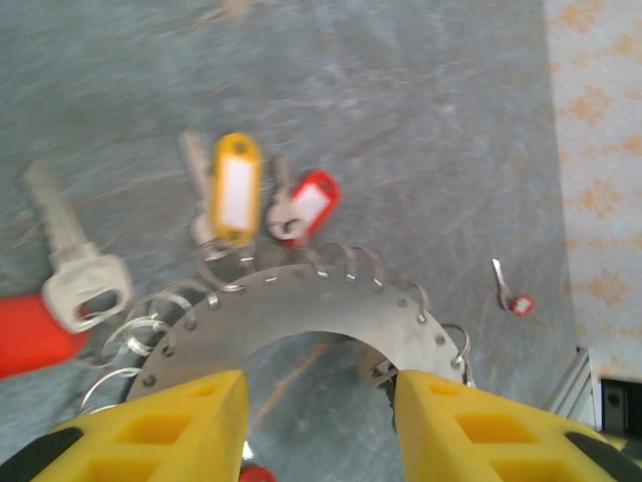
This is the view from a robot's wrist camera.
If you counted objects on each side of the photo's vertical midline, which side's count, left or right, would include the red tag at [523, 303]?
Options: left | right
right
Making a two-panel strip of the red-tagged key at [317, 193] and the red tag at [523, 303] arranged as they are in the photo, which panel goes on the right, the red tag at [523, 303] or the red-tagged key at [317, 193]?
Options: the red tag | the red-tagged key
the red tag
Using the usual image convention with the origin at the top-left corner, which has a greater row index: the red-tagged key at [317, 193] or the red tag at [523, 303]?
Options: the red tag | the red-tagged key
the red tag
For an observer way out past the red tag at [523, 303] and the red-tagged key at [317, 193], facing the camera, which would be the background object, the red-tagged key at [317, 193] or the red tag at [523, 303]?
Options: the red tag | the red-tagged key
the red-tagged key
